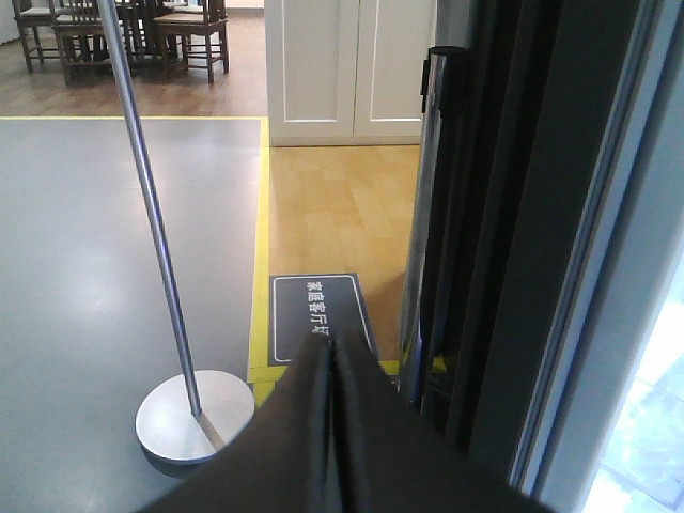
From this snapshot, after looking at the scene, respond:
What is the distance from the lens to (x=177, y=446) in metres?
1.173

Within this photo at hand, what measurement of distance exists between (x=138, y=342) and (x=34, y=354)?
27.8 centimetres

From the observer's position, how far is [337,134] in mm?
3098

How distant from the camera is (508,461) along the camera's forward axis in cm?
38.4

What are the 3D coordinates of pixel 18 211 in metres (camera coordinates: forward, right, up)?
(2.315, -1.339, 0.096)

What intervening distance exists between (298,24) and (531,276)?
272.0cm

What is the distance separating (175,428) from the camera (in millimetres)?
1215

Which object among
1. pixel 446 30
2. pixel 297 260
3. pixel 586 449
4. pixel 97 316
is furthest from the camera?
pixel 297 260

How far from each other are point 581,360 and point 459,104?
2.007 feet

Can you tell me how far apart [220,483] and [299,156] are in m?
2.904

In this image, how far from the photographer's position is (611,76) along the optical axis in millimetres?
257

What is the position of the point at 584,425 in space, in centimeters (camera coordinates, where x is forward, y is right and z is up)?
(35.2, 16.8, -12.7)

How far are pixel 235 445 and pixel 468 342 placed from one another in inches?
14.12

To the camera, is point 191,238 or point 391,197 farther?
point 391,197

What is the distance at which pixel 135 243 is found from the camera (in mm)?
2070

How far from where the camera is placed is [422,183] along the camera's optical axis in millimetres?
937

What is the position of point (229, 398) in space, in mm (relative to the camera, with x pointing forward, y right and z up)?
(1300, -242, -403)

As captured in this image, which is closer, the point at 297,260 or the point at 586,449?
the point at 586,449

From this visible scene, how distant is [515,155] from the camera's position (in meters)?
0.323

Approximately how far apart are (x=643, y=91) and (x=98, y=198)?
8.135 ft

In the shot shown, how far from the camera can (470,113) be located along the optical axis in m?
1.081

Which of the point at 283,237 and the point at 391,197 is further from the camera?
the point at 391,197

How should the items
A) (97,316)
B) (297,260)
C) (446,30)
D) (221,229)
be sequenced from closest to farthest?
(446,30), (97,316), (297,260), (221,229)
